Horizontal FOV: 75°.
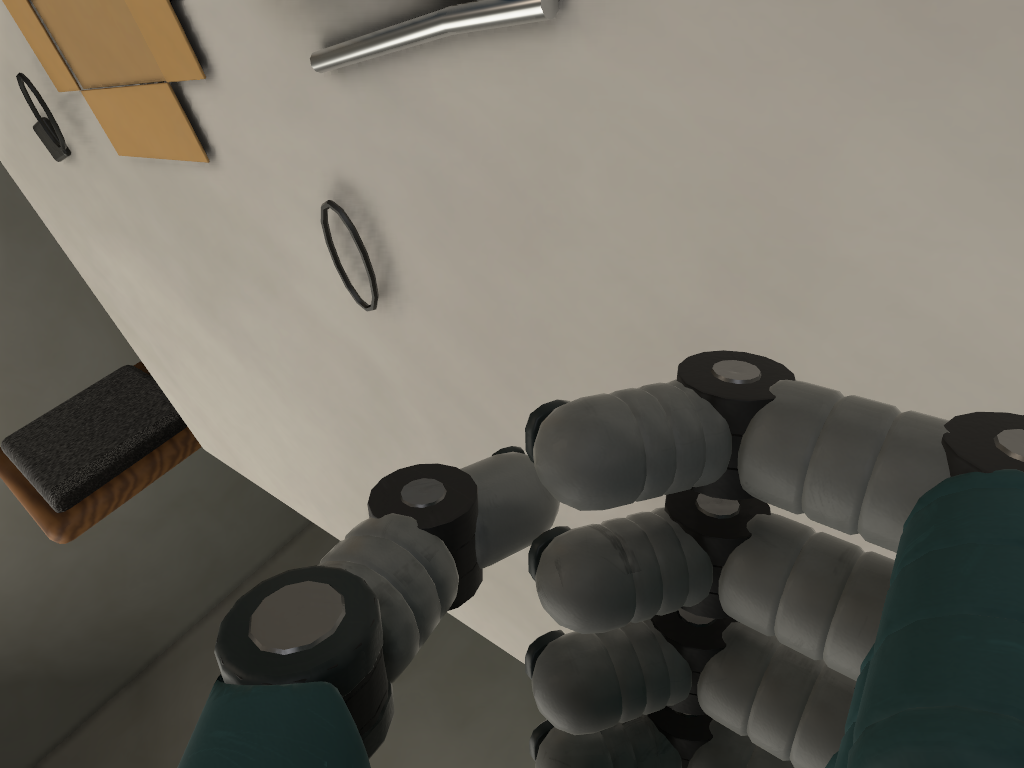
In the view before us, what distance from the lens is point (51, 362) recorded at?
2.58m

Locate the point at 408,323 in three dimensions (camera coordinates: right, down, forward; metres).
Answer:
(-0.069, -0.040, 0.440)

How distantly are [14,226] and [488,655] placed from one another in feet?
8.04

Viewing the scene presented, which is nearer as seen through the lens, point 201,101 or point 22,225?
point 201,101

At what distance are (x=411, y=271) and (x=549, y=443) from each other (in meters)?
0.33

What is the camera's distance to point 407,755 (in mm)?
2555

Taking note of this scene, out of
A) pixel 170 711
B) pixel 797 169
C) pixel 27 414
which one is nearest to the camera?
pixel 797 169

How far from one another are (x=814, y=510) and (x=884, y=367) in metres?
0.18

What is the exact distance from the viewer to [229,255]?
0.57 m

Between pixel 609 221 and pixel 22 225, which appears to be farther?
pixel 22 225

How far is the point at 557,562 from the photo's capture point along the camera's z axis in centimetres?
9.6

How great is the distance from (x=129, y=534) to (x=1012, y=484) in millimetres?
3463

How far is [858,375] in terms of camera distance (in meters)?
0.24

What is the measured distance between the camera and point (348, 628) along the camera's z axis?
9.4 centimetres

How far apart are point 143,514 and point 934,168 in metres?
3.39

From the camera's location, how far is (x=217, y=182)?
49.9 cm

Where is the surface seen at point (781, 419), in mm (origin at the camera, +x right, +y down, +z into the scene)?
(34, 5, 85)

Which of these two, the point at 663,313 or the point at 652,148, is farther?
the point at 663,313

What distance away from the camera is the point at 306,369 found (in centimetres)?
61.6

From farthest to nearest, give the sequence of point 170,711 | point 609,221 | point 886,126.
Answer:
point 170,711 > point 609,221 > point 886,126

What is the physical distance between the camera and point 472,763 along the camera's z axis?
2474 millimetres

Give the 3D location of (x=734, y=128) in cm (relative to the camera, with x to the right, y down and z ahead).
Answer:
(7.4, -8.5, 21.9)

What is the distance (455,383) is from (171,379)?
0.76 meters
